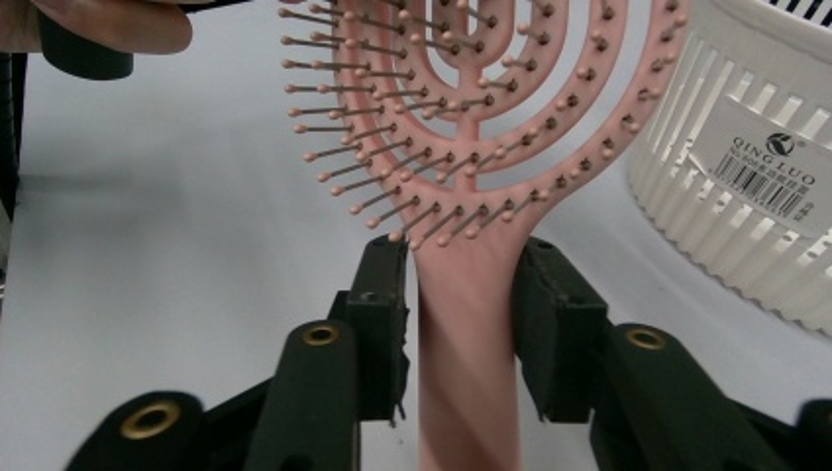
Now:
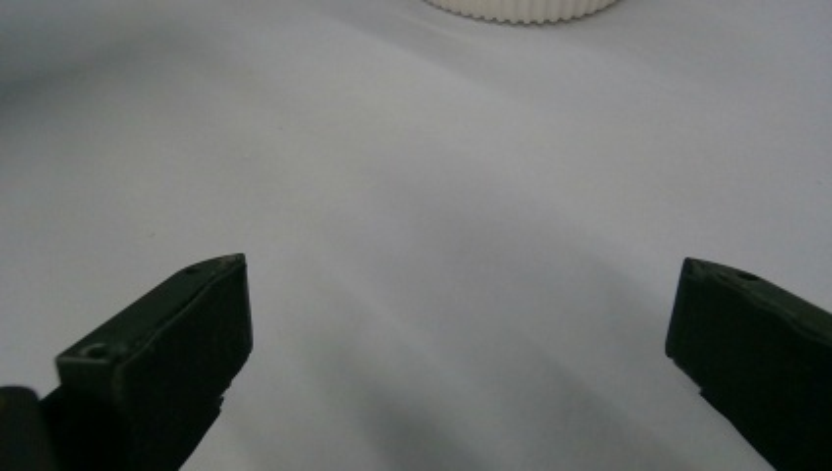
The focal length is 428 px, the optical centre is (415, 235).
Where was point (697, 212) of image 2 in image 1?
out of view
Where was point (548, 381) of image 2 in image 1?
out of view
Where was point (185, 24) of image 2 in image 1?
[350, 152]
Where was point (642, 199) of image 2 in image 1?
out of view
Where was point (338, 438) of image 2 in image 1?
out of view
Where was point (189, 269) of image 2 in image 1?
on the gripper
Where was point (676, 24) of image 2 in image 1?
out of view
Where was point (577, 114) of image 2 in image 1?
out of view
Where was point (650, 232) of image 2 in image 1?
out of view
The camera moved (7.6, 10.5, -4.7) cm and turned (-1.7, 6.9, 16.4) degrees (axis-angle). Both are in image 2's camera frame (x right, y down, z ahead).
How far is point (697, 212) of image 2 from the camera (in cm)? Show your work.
In image 1: out of view, so can't triangulate
Depth ≈ 14.5 cm
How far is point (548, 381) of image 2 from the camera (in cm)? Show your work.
In image 1: out of view, so can't triangulate
Depth ≈ 11.8 cm
